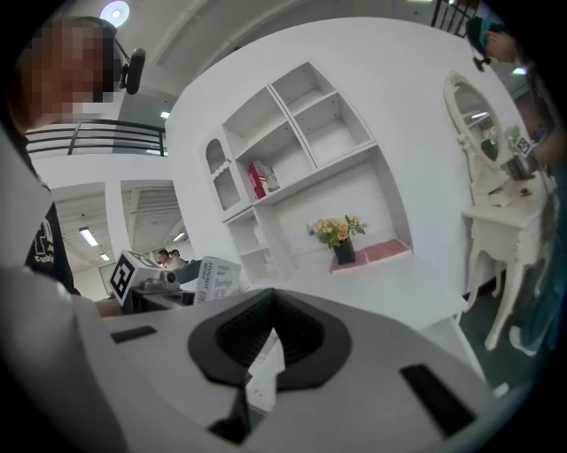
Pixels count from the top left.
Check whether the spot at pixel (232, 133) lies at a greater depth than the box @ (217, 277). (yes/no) Yes
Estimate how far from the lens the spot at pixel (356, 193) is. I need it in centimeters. About 72.5 centimeters.
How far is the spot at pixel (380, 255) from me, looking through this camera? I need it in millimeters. 572 millimeters from the camera.
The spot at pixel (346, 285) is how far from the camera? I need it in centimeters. Somewhere near 51.3 centimeters.
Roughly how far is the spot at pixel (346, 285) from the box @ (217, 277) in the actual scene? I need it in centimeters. About 56.0 centimeters.
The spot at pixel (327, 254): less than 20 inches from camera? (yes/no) No
